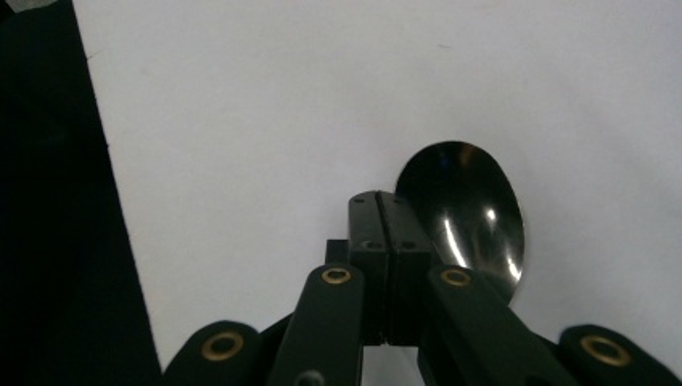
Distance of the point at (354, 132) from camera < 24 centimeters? Yes
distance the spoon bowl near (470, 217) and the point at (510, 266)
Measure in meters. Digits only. 0.015
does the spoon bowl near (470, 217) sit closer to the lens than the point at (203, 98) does Yes
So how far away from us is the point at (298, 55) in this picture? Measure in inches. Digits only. 5.5
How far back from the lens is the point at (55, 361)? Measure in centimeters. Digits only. 17.6
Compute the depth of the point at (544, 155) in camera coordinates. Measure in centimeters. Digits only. 11.2
